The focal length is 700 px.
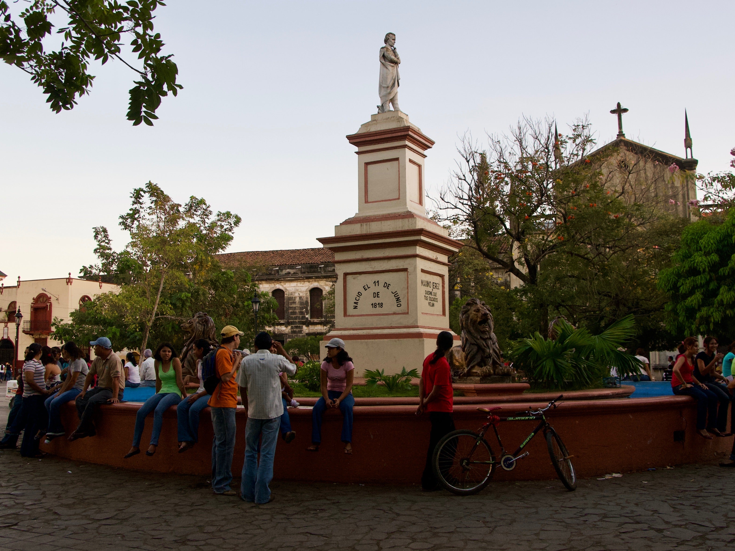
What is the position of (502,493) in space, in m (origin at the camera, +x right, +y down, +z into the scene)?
(1.29, 2.08, 6.63)

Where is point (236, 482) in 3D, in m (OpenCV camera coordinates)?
(-1.38, 2.18, 7.41)

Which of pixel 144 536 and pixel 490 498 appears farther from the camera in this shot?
pixel 490 498

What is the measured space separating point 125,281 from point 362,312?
2209cm

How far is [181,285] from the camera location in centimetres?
3066

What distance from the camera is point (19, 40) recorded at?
7545 mm

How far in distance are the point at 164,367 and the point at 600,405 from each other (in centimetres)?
487

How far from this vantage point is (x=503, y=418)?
7.00 m

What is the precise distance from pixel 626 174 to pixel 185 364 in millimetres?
21917

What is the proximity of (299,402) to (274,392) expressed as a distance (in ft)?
6.99

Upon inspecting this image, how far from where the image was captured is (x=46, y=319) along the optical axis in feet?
169

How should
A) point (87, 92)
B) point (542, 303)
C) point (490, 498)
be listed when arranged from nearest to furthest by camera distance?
point (490, 498)
point (87, 92)
point (542, 303)

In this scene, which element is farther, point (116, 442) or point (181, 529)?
point (116, 442)

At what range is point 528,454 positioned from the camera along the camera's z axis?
707cm

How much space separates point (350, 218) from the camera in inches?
486

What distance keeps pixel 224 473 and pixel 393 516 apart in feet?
6.27

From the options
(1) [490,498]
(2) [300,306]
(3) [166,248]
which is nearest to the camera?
(1) [490,498]

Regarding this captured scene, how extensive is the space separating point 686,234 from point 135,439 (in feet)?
62.8

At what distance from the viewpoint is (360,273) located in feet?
39.4

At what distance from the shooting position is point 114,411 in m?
8.64

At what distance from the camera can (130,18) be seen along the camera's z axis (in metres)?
7.11

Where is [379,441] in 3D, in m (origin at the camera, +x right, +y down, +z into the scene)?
(0.13, 1.72, 7.22)

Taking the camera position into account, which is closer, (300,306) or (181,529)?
(181,529)
